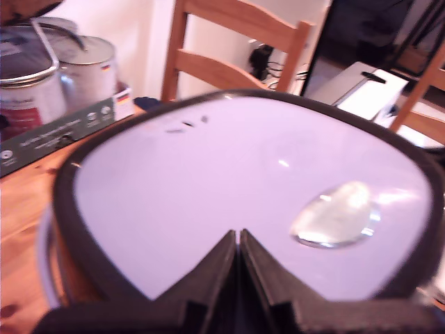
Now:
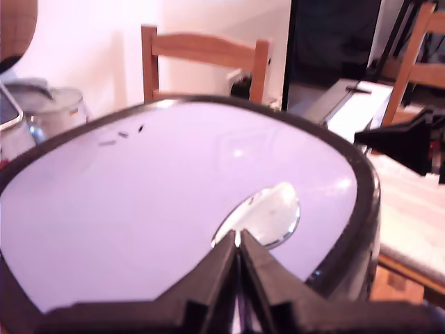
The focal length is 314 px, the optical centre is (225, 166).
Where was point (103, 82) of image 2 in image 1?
[129, 32]
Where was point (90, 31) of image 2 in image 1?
out of view
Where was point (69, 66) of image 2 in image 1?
[97, 10]
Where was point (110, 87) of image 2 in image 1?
[135, 38]
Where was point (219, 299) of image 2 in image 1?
on the gripper
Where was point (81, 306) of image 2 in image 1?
on the gripper
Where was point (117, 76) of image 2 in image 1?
[143, 27]
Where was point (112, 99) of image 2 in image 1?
[135, 50]
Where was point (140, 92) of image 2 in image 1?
[162, 48]
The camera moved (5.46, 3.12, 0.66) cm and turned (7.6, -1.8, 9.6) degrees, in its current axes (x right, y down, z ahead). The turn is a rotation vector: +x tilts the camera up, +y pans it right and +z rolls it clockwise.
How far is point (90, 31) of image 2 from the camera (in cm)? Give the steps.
Same point in image 1: out of view, so can't triangulate
Depth by eye ≈ 68.6 cm
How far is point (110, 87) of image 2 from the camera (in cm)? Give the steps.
Same point in image 1: (135, 38)
Lens distortion: small
Without the rotation = (135, 38) rotated by (-7.6, 1.8, -9.6) degrees = (133, 100)
Disparity in x = 133 - 110 = 23 px
Pixels from centre = 133 - 225 = -92 px
Depth = (focal length · move right - pixels from centre · move ahead) / disparity = (314 · 5.46 - (-92) · 0.66) / 23 = (1714.44 - (-60.72)) / 23 = 1775.16 / 23 = 77.2 cm
